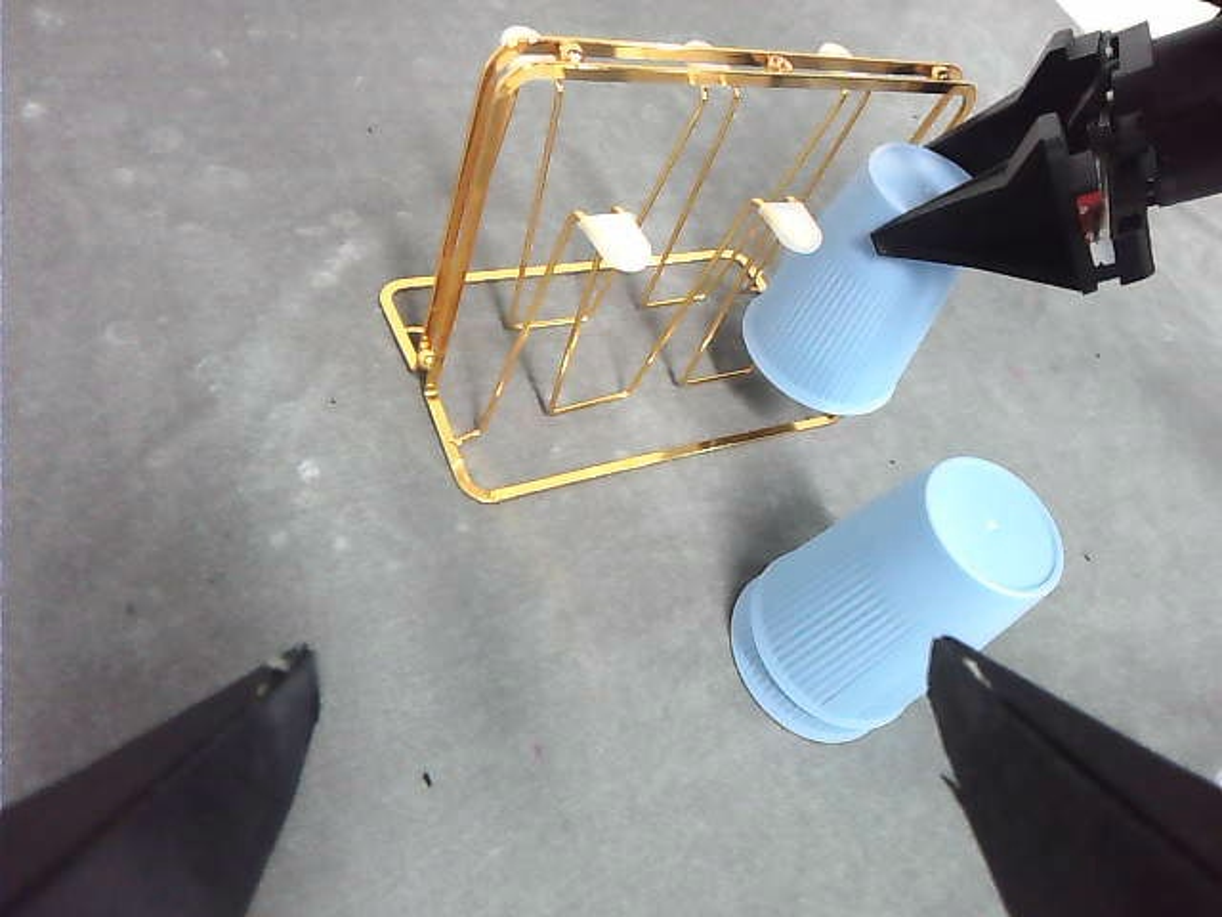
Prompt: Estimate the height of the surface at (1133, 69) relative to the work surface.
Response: 23 cm.

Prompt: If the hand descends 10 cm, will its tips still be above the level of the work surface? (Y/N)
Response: Y.

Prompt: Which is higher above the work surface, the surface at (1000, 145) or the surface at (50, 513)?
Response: The surface at (1000, 145).

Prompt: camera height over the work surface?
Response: 34 cm.

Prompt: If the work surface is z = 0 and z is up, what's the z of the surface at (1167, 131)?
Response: 23 cm.

